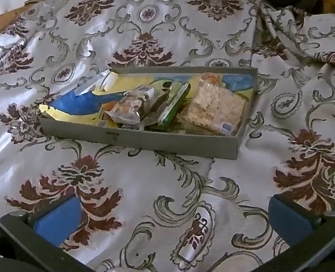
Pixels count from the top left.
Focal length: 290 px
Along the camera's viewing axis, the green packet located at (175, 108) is 44 centimeters out.
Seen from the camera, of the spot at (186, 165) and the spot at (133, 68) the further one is the spot at (133, 68).
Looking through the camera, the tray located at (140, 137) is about 42 centimeters away.
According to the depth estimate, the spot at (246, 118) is 42 centimeters from the camera.
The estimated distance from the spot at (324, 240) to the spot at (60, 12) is 99 centimeters.
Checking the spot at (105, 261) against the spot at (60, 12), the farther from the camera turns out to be the spot at (60, 12).
